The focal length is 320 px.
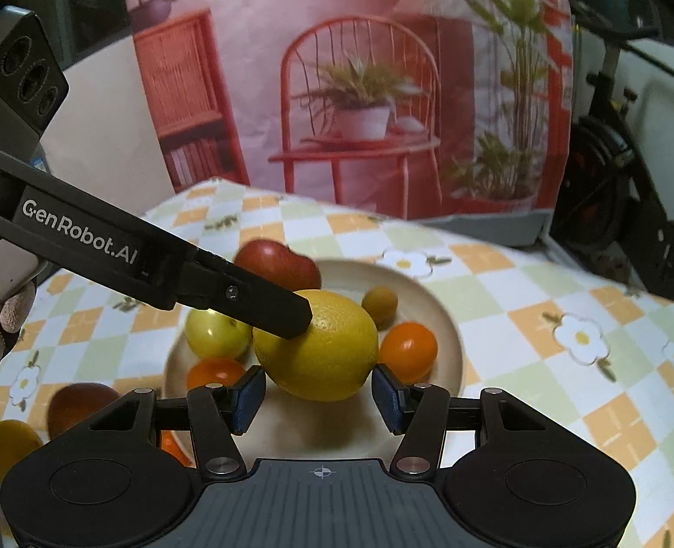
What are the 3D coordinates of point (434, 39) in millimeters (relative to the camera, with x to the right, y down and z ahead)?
(258, -609, 650)

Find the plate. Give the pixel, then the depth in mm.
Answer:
(447, 321), 209 mm

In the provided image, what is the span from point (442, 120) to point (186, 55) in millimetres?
684

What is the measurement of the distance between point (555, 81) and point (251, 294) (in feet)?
3.697

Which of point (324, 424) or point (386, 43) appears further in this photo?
point (386, 43)

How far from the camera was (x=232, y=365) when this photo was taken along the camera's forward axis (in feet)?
0.604

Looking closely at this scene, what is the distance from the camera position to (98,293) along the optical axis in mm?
326

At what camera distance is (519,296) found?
0.259 m

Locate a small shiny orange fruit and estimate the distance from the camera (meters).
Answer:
(214, 373), 0.175 meters

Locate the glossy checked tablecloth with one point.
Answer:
(551, 321)

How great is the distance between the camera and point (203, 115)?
694mm

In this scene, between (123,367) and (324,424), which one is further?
(123,367)

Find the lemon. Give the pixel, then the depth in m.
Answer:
(325,351), 0.129 m

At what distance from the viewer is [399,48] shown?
663 mm

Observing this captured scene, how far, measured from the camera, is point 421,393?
9.8 cm

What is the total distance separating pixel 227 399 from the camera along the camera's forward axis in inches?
3.81

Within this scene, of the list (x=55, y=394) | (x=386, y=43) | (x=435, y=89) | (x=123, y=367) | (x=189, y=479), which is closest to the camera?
(x=189, y=479)

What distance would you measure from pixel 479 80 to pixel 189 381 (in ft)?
3.134

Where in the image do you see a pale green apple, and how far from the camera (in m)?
[216, 334], 0.197 m

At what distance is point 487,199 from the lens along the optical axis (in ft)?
3.118

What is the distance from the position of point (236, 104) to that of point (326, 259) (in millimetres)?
631

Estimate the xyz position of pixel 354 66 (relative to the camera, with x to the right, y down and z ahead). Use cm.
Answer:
(5.0, -51.4, 68.5)
